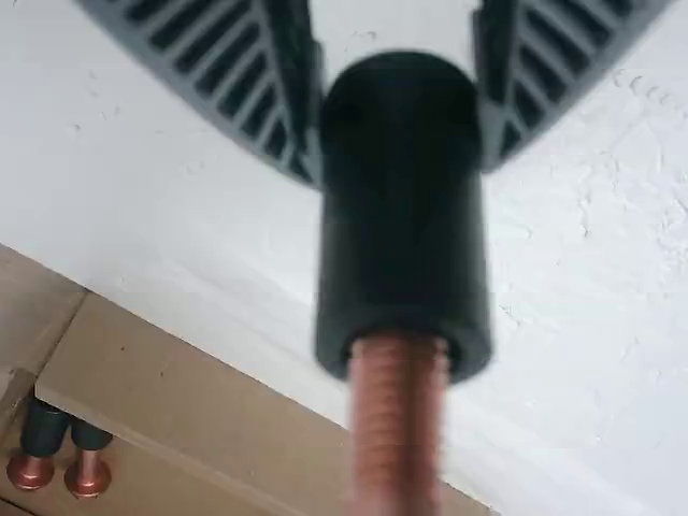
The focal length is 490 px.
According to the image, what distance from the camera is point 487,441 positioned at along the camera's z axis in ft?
0.852

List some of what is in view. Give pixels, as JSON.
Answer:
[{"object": "black sleeve", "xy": [403, 205]}]

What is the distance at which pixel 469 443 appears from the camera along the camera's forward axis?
0.856ft
